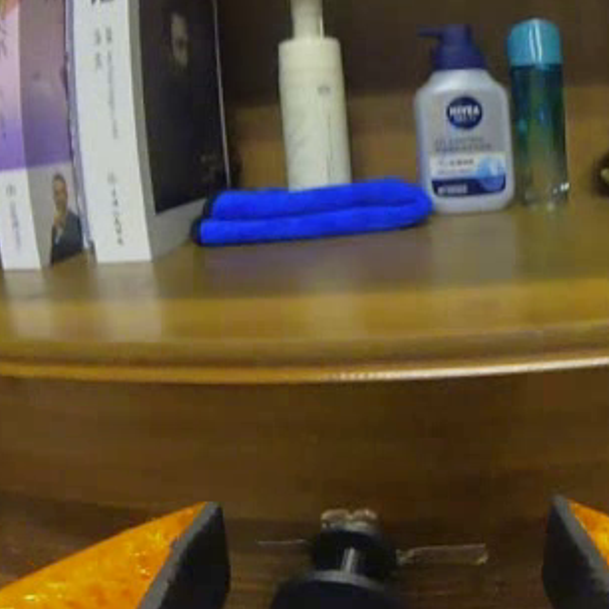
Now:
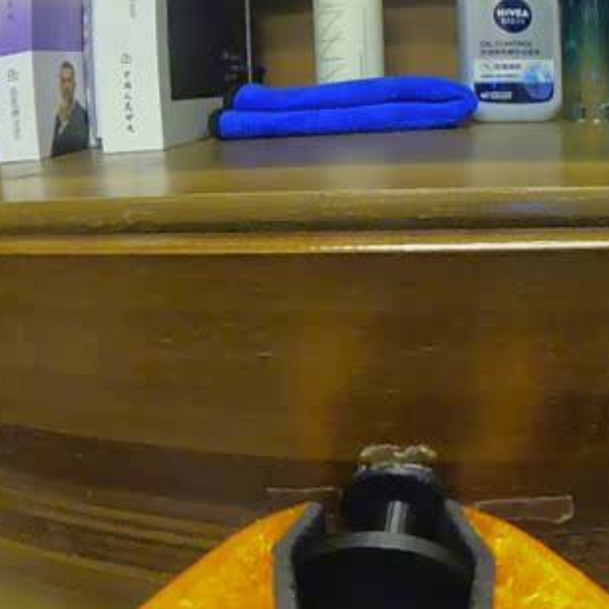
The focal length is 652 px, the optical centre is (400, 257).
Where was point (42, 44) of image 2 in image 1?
[35, 160]
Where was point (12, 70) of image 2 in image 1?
[10, 186]
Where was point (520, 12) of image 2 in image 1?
[471, 110]
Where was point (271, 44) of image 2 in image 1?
[245, 137]
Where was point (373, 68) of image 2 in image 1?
[338, 170]
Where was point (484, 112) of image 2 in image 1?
[442, 207]
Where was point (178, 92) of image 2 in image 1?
[161, 204]
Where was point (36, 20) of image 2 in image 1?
[28, 138]
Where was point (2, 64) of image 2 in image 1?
[0, 179]
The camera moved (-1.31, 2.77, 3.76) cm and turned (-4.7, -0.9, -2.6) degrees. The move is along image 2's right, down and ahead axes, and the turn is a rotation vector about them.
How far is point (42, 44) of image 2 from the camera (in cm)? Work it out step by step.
Match in image 1: (35, 160)
Lens distortion: too large to triangulate
Depth by eye ~ 29.2 cm
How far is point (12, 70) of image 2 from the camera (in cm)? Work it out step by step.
Match in image 1: (10, 186)
Lens distortion: too large to triangulate
Depth by eye ~ 28.7 cm
